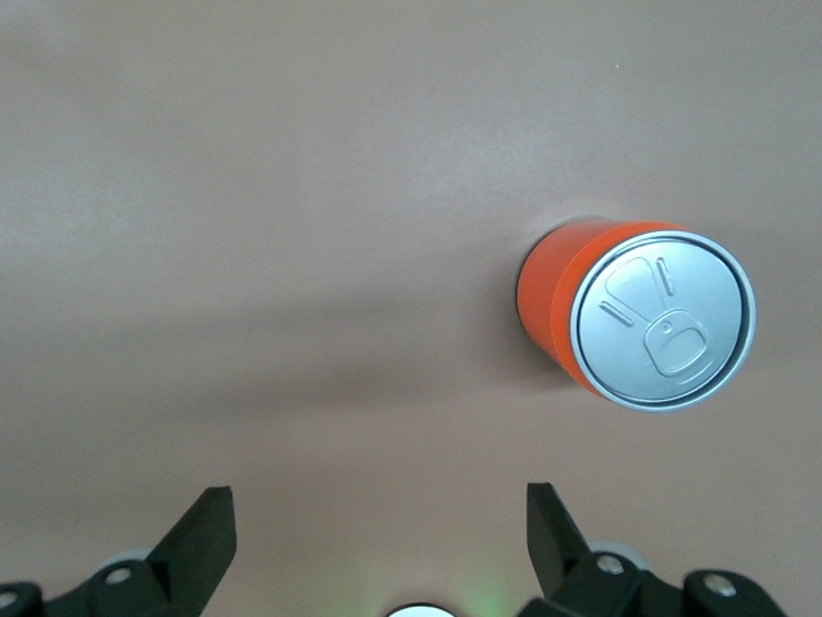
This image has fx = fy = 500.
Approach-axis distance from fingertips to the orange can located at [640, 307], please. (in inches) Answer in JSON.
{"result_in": 10.8}
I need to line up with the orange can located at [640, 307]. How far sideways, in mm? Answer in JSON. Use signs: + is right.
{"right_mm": 212}
